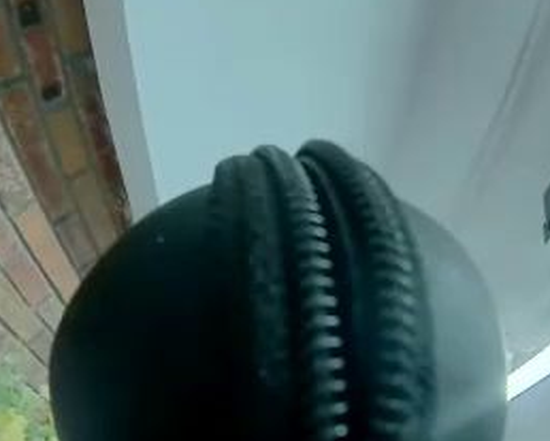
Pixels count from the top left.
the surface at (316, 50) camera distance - 0.76m
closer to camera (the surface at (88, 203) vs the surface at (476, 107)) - the surface at (88, 203)
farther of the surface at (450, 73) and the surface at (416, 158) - the surface at (416, 158)
